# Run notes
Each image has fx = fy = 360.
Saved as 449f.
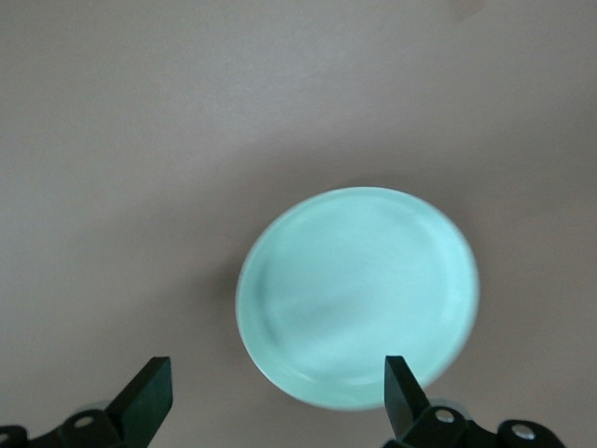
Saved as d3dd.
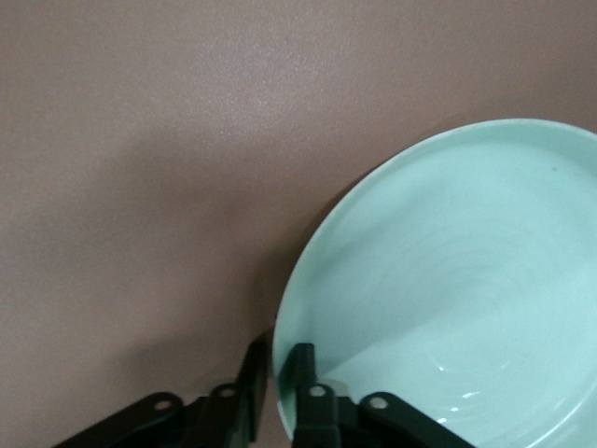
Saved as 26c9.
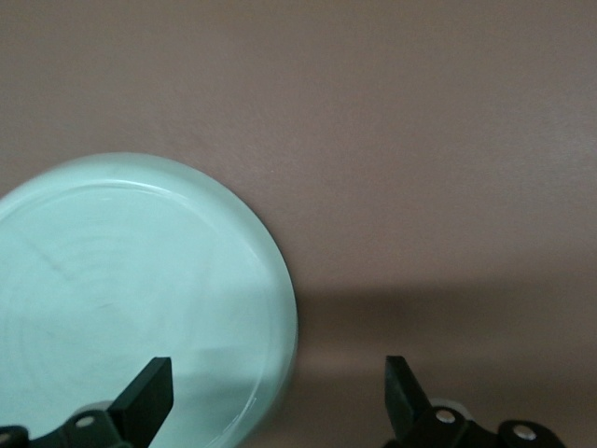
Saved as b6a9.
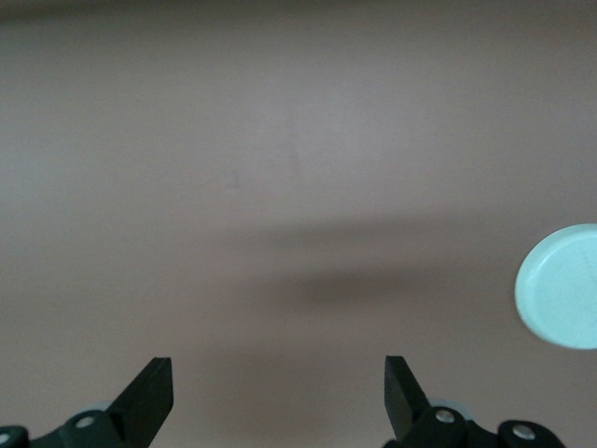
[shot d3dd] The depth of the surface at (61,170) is 12.9 cm.
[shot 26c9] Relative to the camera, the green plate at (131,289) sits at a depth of 19.6 cm.
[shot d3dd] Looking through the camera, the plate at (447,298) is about 15.3 cm away.
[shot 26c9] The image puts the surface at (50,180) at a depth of 18.7 cm.
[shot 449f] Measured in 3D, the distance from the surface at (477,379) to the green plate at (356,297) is 15.4 cm.
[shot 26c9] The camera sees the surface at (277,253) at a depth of 20.5 cm.
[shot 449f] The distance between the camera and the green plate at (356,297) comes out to 30.1 cm.
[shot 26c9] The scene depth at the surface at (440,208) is 21.0 cm.
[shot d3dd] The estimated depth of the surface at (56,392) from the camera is 14.9 cm.
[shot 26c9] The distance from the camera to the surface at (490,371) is 21.1 cm.
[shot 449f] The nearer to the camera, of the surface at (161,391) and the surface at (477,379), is the surface at (161,391).
